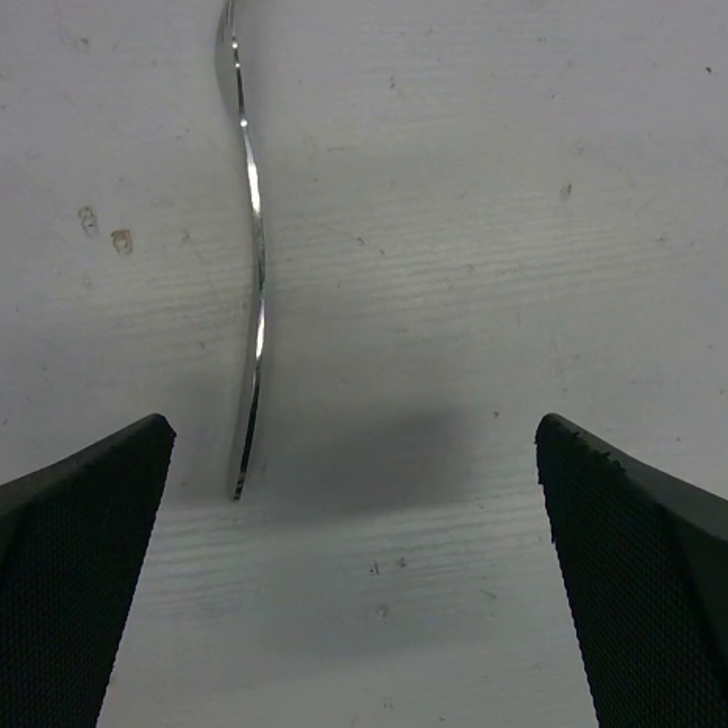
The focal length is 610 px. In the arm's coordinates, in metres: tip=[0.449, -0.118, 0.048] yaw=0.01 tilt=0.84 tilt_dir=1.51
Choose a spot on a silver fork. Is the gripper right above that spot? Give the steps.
Silver fork: pixel (225, 49)
Spot straight below the gripper: (341, 438)
Gap right in the picture ≈ -0.034 m
Gap up in the picture ≈ 0.113 m
Picture right, in the arm's axes = (cos(yaw), sin(yaw)) = (cos(0.01), sin(0.01)) = (1.000, 0.010)
Picture up, in the arm's axes = (-sin(yaw), cos(yaw)) = (-0.010, 1.000)
Move = gap right × picture right + gap up × picture up = -0.034 × (1.000, 0.010) + 0.113 × (-0.010, 1.000) = (-0.035, 0.113) m
New position = tip + move = (0.449, -0.118) + (-0.035, 0.113) = (0.414, -0.005) m
Distance to move = √((-0.035)² + 0.113²) = 0.118 m
Lined up (within 0.02 m)? 0.118 ≥ 0.02, so no
